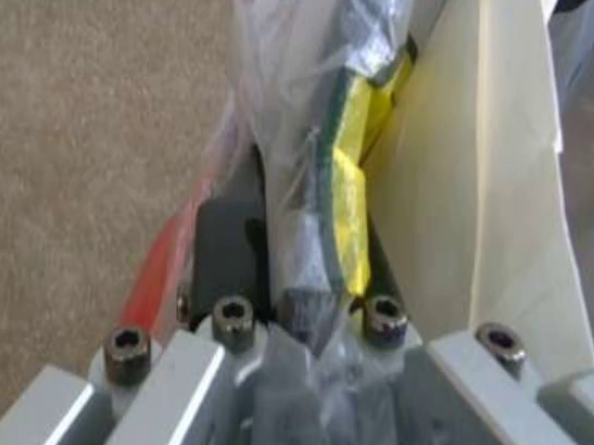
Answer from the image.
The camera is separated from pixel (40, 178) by 502 millimeters.
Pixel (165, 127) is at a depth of 594 millimeters.
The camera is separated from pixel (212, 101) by 635 millimeters.
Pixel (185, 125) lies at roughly 607 millimeters from the camera.
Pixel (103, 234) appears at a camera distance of 507 millimeters.
